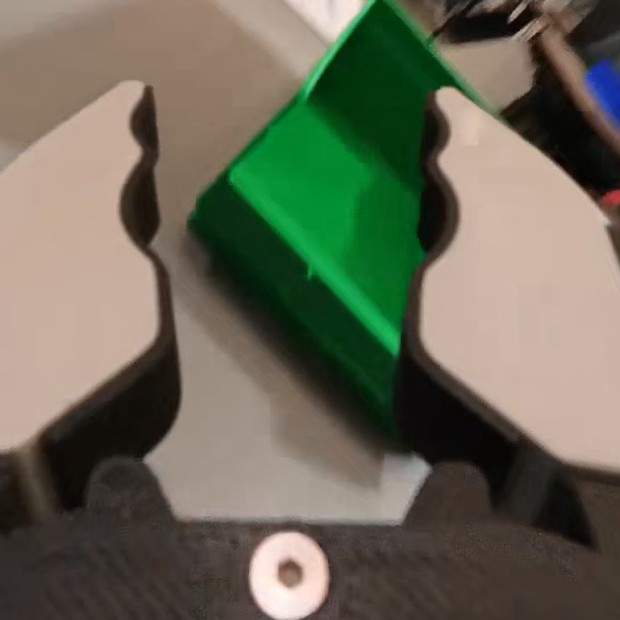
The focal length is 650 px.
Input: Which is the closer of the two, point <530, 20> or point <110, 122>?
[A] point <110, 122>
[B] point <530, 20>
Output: [A] point <110, 122>
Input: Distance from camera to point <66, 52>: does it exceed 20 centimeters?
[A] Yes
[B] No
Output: [A] Yes
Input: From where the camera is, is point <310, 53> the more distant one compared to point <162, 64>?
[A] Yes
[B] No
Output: [A] Yes
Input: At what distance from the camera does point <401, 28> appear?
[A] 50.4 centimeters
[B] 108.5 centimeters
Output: [A] 50.4 centimeters
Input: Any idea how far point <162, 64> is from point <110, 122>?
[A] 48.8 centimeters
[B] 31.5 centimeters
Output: [B] 31.5 centimeters
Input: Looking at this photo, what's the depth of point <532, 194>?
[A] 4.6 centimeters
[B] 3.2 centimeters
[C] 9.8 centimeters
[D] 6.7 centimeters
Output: [C] 9.8 centimeters
